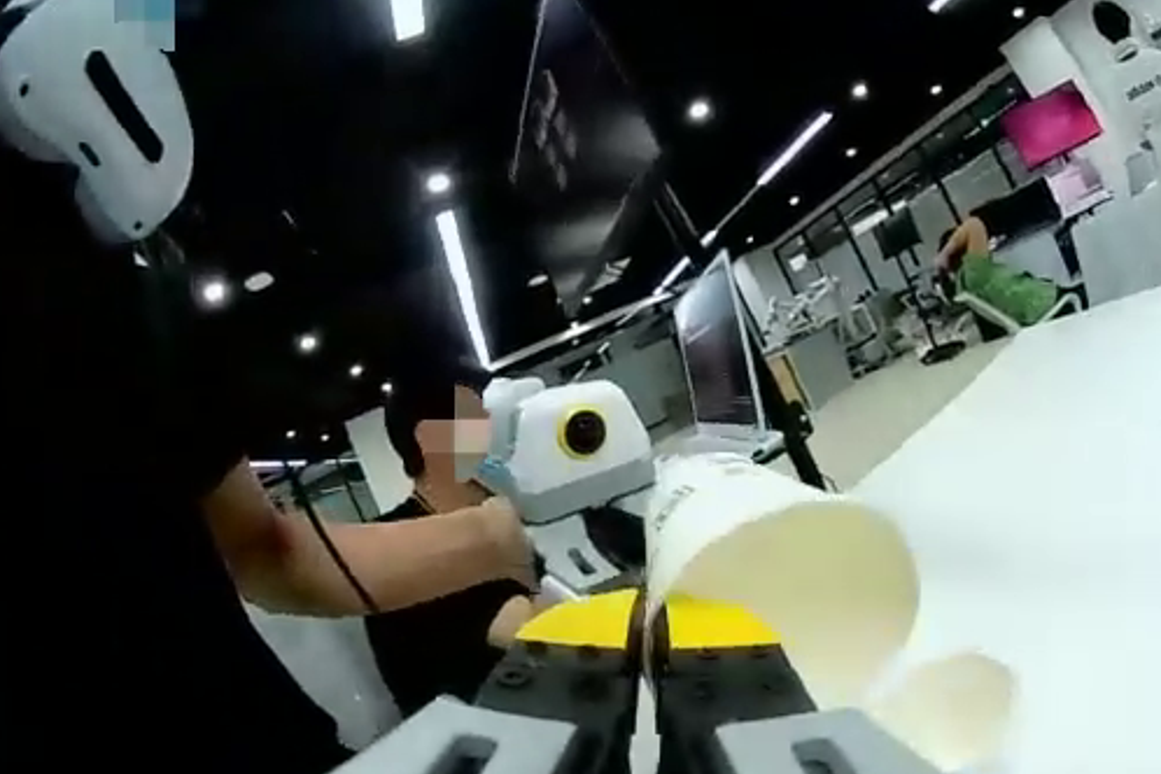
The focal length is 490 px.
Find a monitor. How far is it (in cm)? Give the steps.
Pixel: (712, 325)
Edge pixels: (701, 275), (732, 430)
Span in pixels = √((732 - 701)² + (430 - 275)²) = 158 px
Actual span ≈ 23.8 cm
Depth = focal length × actual span / span in pixels = 490 × 23.8 / 158 = 73.8 cm
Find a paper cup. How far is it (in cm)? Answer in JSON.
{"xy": [814, 560], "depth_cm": 10.0}
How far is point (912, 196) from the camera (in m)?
4.812
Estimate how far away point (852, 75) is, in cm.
347.7
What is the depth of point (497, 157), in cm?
266.9
